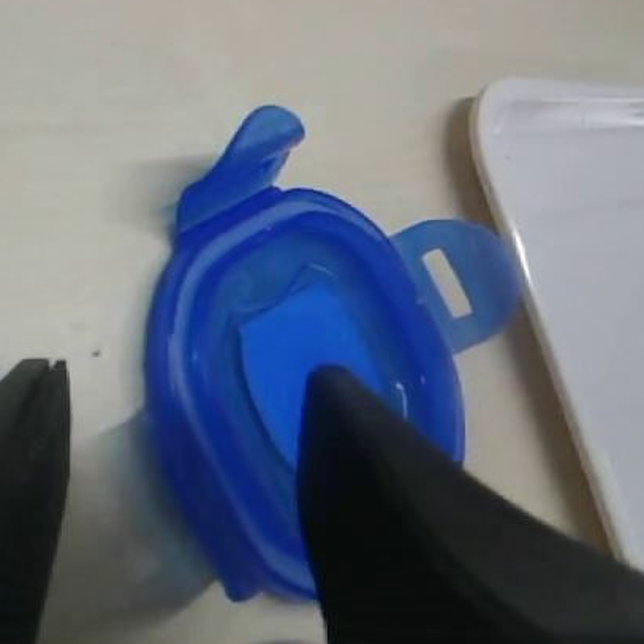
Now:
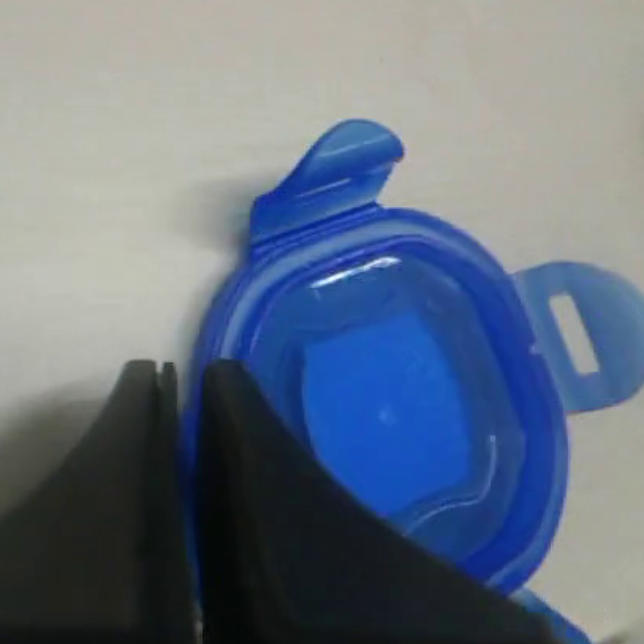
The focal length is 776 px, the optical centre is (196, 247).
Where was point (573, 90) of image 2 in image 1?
[349, 90]
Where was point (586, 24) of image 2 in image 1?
[364, 25]
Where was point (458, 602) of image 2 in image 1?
on the gripper
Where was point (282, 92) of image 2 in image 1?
out of view
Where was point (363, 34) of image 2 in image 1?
[102, 13]
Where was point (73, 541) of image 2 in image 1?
on the gripper
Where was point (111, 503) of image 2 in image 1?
on the gripper
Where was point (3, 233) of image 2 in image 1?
out of view
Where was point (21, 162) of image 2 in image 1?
out of view
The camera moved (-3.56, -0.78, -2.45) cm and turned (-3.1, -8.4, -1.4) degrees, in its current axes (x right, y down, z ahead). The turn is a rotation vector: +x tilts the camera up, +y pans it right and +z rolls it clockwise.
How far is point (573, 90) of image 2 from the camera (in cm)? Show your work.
In image 1: (349, 90)
Lens distortion: small
With the camera's turn undone = (349, 90) rotated by (3.1, 8.4, 1.4) degrees = (479, 44)
Parallax in x = 479 − 573 = -94 px
Pixels from centre = 479 − 196 = 283 px
Depth = (focal length × move right − pixels from centre × move ahead) / parallax = (776 × (-3.56) − 283 × (-2.45)) / (-94) = (-2762.56 − (-693.35)) / (-94) = -2069.21 / (-94) = 22.0 cm
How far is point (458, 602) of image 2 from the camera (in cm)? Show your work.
In image 1: it moves with the camera, so can't triangulate
Depth by eye ≈ 6.0 cm
